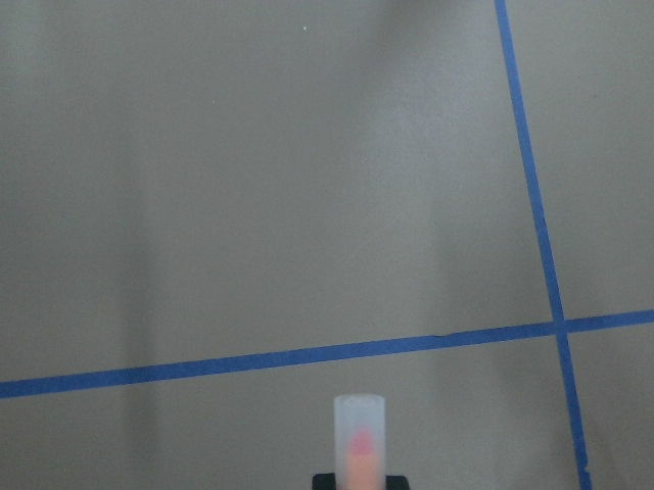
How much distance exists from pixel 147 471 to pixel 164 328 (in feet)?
0.305

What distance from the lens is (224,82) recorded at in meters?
0.372

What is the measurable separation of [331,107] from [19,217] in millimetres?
242

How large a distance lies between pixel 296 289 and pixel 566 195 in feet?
0.804

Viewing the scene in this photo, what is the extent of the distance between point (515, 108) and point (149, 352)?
0.355 m

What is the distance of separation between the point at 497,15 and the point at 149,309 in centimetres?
38.7

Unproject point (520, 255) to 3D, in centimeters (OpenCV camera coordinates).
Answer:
(15.8, 0.7, 38.6)

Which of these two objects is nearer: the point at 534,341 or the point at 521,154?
the point at 534,341

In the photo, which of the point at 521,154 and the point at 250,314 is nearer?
the point at 250,314

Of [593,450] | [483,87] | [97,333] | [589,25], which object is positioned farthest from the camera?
[589,25]

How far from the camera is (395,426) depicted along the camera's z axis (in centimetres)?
34.3

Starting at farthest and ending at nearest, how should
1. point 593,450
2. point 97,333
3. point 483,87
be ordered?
point 483,87, point 593,450, point 97,333

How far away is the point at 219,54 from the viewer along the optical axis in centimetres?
37.5

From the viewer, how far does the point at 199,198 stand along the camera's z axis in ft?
1.152

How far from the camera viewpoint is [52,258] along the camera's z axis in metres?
0.326

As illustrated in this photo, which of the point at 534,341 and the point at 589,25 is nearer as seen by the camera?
the point at 534,341

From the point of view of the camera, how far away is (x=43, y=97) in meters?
0.346

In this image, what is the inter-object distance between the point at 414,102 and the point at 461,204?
0.094 m

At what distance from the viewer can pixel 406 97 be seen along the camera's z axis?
396 millimetres

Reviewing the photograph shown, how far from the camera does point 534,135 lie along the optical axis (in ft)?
1.346

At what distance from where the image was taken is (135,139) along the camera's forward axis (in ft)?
1.153

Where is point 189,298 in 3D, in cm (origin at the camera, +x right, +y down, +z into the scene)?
(-9.7, 3.7, 33.6)

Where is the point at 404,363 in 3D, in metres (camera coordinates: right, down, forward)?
(0.057, 0.087, 0.353)
